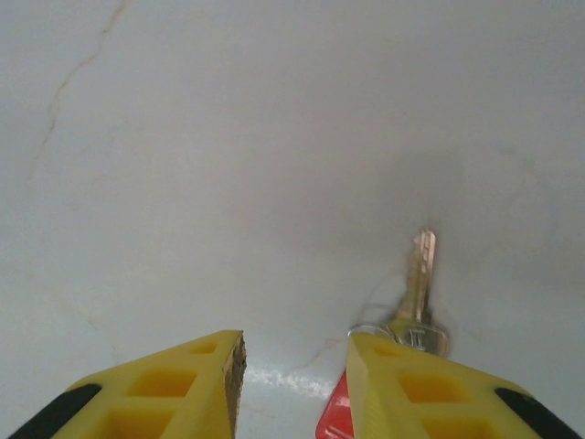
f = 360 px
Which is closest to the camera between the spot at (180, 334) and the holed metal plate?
Not found.
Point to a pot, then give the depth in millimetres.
Not in the image.
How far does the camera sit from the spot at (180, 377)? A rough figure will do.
72 mm.
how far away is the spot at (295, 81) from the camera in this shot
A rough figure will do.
133 mm.
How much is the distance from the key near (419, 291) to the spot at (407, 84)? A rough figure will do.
71 mm.
